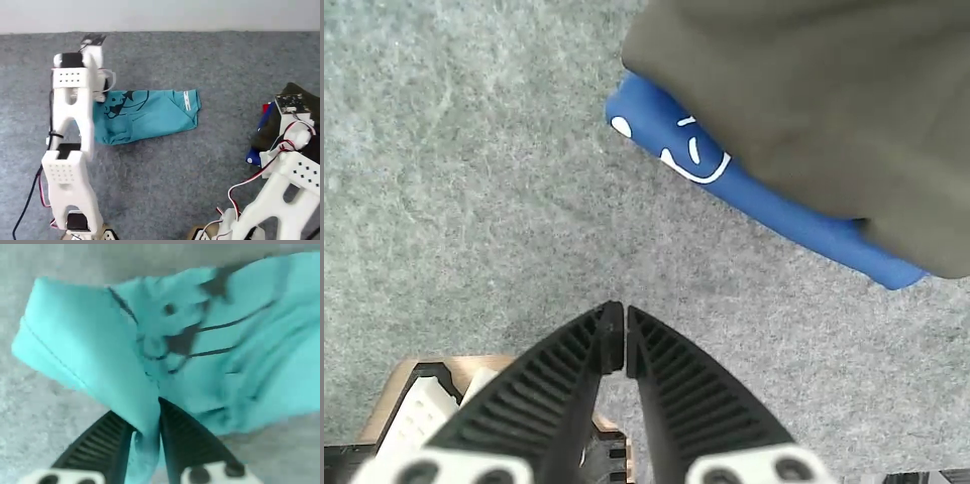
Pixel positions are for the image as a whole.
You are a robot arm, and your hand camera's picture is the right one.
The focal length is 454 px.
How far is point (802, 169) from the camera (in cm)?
15.7
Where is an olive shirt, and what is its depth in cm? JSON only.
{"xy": [810, 110], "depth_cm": 15.3}
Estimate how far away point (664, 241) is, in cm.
23.9
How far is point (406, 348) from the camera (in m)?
0.243
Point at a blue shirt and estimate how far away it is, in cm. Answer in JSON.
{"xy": [779, 211], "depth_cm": 18.1}
